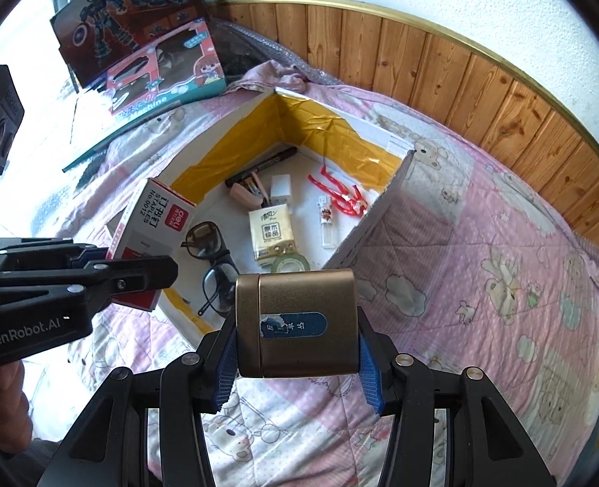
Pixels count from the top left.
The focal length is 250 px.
Q1. Which is farther away in this picture, the point at column 284, row 155 or the point at column 284, row 245?
A1. The point at column 284, row 155

Q2. For this image, determine the depth of the point at column 339, row 100. I need it in inches.
A2. 19.1 in

Q3. What is the Euclidean distance between the point at column 339, row 100 and the point at column 210, row 442? I need it in inches.
A3. 25.8 in

